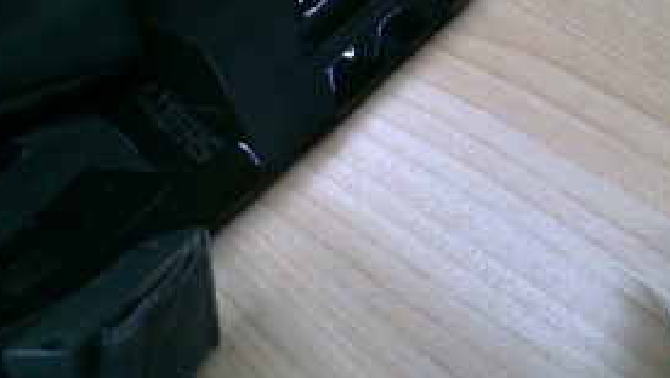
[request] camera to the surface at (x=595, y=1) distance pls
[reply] Around 14.1 cm
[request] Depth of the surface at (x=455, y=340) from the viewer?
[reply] Around 10.1 cm
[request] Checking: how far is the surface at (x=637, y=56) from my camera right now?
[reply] Around 13.0 cm
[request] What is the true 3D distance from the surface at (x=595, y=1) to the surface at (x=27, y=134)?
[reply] Around 14.5 cm
